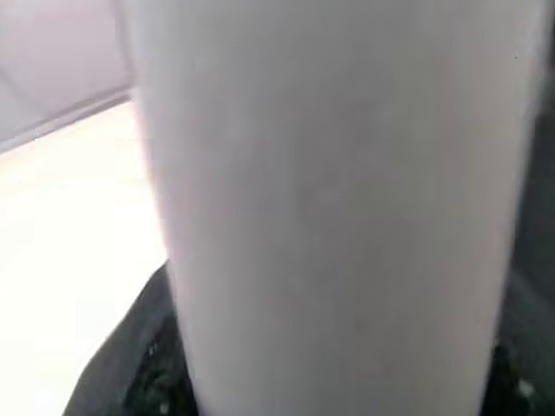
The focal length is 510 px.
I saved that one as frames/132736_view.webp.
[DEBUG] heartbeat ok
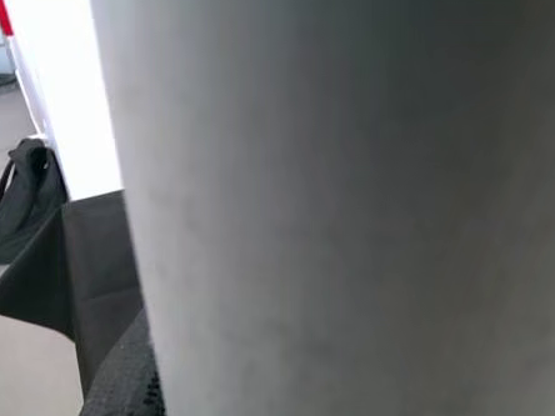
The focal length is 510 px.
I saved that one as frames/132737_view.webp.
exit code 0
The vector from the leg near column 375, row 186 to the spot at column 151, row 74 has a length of 0.023 m.
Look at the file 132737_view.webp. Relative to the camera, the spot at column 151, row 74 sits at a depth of 0.048 m.
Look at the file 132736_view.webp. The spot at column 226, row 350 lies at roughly 0.055 m from the camera.
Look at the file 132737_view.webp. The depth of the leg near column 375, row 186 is 0.045 m.
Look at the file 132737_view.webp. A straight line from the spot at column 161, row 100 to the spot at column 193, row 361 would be 0.031 m long.
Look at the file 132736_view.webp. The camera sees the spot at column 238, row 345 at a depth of 0.054 m.
